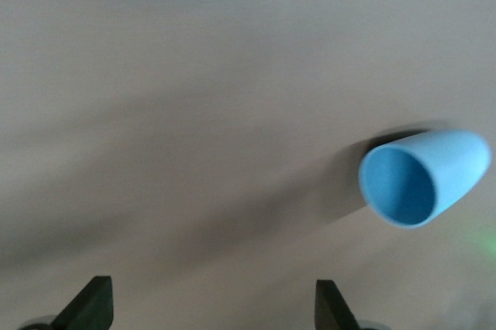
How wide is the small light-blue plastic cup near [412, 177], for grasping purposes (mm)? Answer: About 70 millimetres.
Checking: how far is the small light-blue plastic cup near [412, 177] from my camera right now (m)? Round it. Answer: About 0.32 metres.
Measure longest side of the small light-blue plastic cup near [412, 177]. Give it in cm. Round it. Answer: About 12 centimetres.
